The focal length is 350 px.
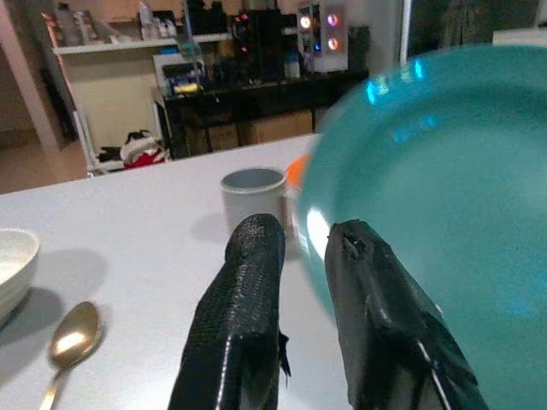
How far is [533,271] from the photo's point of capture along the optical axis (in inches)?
6.37

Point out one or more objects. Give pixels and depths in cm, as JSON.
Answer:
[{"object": "gold spoon", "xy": [68, 337], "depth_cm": 29.3}]

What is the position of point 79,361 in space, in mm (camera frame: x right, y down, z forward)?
(-164, 129, 291)

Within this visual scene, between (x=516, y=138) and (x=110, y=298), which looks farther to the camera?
(x=110, y=298)

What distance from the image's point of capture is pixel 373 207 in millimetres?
209

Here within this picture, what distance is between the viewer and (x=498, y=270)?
16.8cm

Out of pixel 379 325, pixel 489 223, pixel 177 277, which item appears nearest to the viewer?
pixel 379 325

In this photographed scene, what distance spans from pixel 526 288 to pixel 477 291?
0.067 feet

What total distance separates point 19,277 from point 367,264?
0.348m

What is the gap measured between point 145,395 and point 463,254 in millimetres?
239

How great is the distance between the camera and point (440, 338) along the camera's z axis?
60 mm

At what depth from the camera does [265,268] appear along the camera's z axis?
73mm

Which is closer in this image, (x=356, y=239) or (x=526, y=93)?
(x=356, y=239)

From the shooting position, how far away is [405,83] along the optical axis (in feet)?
0.689

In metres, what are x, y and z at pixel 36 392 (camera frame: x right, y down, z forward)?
(-0.184, 0.142, 0.268)

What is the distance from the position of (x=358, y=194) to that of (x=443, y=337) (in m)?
0.156

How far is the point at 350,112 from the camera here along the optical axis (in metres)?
0.217

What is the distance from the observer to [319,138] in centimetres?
21.9
